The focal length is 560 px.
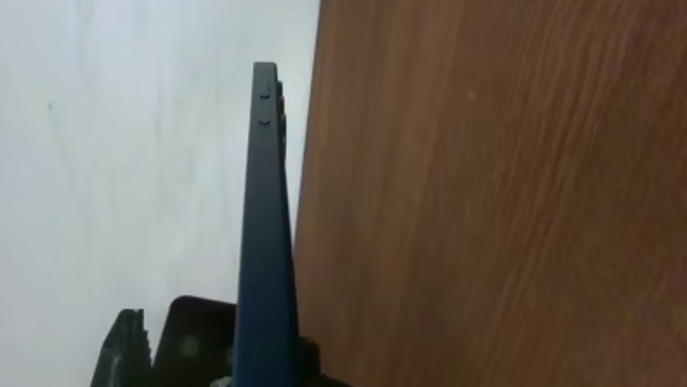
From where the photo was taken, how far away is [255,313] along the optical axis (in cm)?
8.4

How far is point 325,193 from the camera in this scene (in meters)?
0.531

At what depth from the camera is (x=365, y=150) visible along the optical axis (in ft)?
1.567

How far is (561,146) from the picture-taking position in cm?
34.8

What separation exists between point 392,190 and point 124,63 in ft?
0.752

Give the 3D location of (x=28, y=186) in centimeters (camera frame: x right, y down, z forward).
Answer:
(-23.0, -0.5, 38.6)

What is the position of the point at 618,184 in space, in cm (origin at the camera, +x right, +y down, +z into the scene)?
(14.9, -0.5, 32.7)

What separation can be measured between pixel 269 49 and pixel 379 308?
24.2 cm

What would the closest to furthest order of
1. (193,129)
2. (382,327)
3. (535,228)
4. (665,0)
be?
1. (665,0)
2. (535,228)
3. (193,129)
4. (382,327)

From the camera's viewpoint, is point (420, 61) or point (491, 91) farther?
point (420, 61)

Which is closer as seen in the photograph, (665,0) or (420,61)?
(665,0)

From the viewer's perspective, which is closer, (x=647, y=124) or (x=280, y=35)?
(x=647, y=124)

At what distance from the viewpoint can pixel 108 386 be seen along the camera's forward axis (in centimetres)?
12.3

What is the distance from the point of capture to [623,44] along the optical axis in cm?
31.2

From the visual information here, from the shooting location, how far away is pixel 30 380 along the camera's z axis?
449 mm

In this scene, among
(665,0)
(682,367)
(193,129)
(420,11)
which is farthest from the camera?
(193,129)

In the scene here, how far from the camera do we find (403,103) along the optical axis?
436 millimetres

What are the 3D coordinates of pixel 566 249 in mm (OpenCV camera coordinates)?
(133, 34, 358)

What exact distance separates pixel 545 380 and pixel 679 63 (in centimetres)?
21.0

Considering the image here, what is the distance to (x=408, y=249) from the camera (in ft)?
1.512

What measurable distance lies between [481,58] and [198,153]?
0.774 feet

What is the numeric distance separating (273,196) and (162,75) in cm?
35.4

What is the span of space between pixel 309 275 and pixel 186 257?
0.133 m
